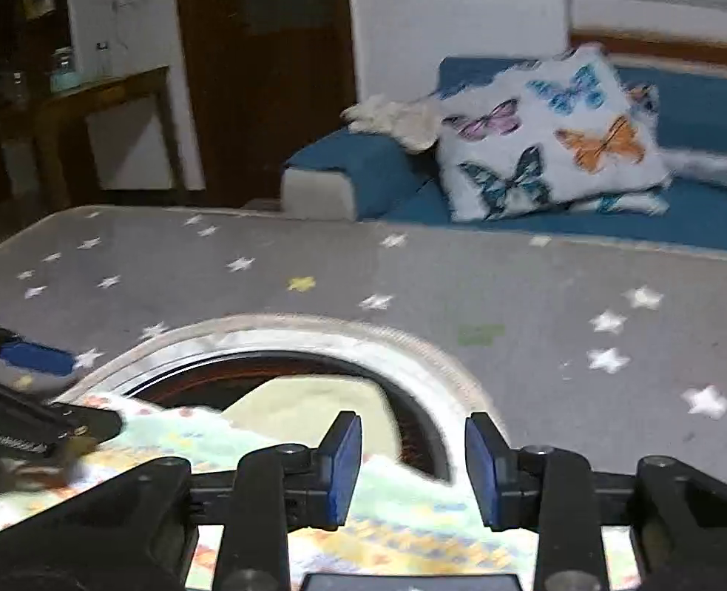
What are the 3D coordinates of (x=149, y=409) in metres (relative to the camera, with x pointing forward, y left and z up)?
(0.307, 0.129, -0.067)

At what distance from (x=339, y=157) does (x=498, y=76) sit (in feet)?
1.910

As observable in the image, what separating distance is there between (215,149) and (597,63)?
173.3cm

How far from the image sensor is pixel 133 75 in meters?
2.153

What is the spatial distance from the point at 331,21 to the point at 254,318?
78.05 inches

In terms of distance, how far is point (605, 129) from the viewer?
4.270 ft

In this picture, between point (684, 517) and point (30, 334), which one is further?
point (30, 334)

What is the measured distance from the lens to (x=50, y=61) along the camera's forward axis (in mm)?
2292

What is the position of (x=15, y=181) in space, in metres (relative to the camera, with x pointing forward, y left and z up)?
(3.655, 2.763, 0.878)

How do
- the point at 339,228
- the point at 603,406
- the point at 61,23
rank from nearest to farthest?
the point at 603,406 < the point at 339,228 < the point at 61,23

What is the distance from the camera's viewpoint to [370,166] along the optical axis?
131.0cm

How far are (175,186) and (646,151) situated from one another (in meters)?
2.117

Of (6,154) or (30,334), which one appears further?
(6,154)

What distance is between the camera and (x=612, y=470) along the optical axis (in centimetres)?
24.5

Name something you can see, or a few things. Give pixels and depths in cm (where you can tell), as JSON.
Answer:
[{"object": "cloth", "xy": [412, 535]}, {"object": "butterfly pillow", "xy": [546, 140], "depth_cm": 132.8}]

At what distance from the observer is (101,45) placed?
7.542 feet

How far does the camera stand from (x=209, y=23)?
85.75 inches

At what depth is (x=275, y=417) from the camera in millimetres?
309
